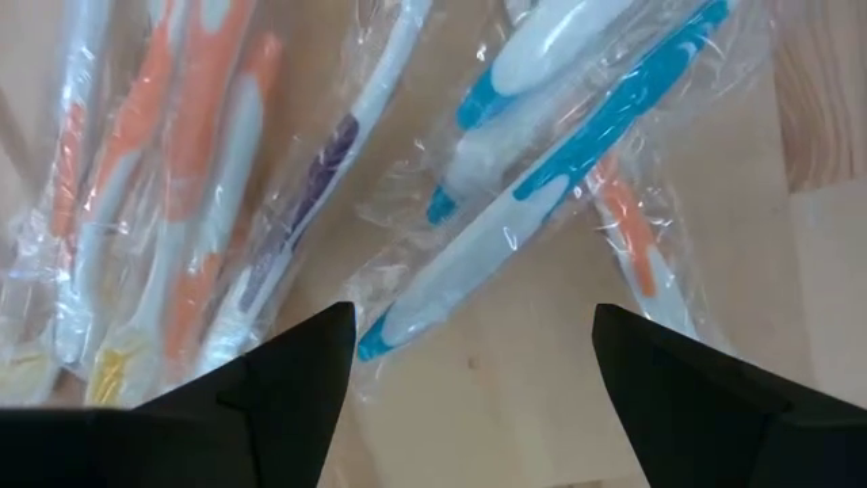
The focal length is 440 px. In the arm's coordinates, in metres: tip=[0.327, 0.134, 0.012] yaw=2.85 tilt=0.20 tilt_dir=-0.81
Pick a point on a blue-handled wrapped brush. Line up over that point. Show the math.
Blue-handled wrapped brush: at (543, 204)
Where the gripper would land: (481, 289)
Error right in the picture ≈ 0.015 m
Error up in the picture ≈ 0.029 m
Picture right, in the arm's axes = (cos(yaw), sin(yaw)) = (cos(2.85), sin(2.85)) = (-0.958, 0.287)
Picture up, in the arm's axes = (-sin(yaw), cos(yaw)) = (-0.287, -0.958)
Move = error right × picture right + error up × picture up = 0.015 × (-0.958, 0.287) + 0.029 × (-0.287, -0.958) = (-0.023, -0.023) m
Target = tip + move = (0.327, 0.134) + (-0.023, -0.023) = (0.304, 0.111) m
Length of the move = √((-0.023)² + (-0.023)²) = 0.033 m
Lined up already (within 0.02 m)? 0.033 ≥ 0.02, so no
